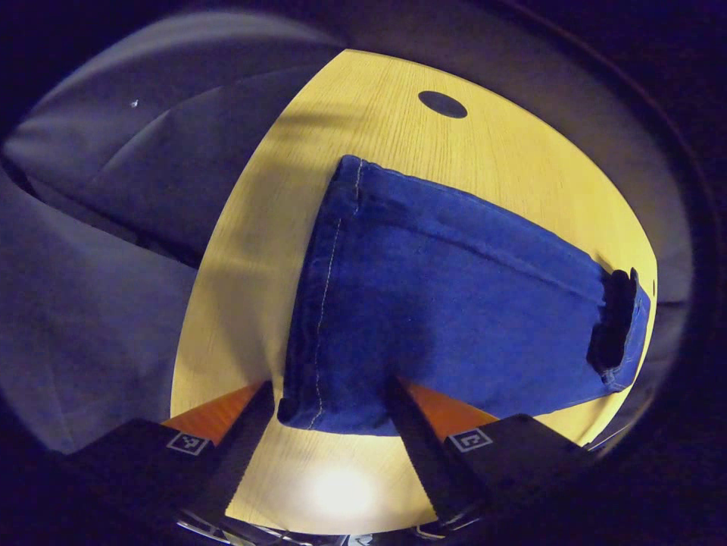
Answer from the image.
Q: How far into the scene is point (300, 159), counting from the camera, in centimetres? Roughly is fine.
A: 17cm
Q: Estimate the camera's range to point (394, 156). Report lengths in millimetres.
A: 178mm
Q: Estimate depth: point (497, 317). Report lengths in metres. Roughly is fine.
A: 0.17m
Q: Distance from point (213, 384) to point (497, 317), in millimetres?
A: 218mm
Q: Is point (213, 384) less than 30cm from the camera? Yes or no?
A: Yes
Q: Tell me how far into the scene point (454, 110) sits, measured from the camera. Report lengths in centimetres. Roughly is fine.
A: 20cm
